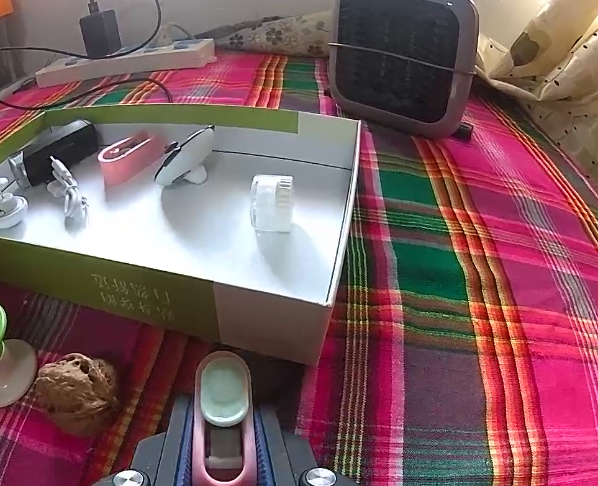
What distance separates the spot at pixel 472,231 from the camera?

21.1 centimetres

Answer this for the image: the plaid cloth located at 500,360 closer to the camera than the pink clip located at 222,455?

no

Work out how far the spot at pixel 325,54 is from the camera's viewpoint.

48.2 centimetres

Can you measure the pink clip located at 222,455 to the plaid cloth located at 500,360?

12.4 centimetres

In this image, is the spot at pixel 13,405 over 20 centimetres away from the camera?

no

